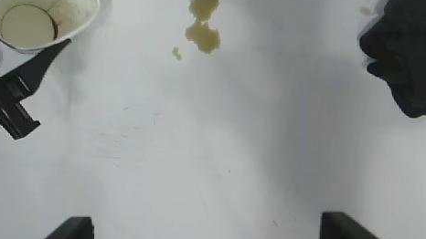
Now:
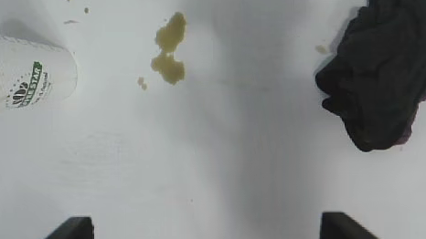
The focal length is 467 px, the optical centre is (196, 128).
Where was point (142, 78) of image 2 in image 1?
[176, 49]
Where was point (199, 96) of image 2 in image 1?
[236, 65]
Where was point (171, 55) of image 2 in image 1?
[206, 23]
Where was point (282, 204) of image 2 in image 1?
[322, 174]
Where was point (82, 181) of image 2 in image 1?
[119, 154]
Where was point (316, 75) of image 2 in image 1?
[361, 38]
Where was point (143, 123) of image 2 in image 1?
[178, 94]
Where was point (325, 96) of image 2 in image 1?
[371, 60]
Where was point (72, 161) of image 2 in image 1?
[108, 133]
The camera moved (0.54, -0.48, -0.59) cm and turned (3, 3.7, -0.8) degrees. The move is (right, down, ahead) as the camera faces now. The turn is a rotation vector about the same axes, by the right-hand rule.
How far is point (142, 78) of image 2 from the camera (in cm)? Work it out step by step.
Match in image 1: (176, 49)
Lens distortion: small
With the camera's turn undone = (176, 49) rotated by (-3, -3.7, 0.8) degrees = (147, 73)
Disparity in x = 147 - 142 = 5 px, too small to triangulate
Depth: about 43.5 cm
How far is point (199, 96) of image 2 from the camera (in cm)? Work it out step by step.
Match in image 1: (236, 65)
Lens distortion: small
With the camera's turn undone = (236, 65) rotated by (-3, -3.7, 0.8) degrees = (206, 90)
Disparity in x = 206 - 199 = 7 px, too small to triangulate
Depth: about 39.8 cm
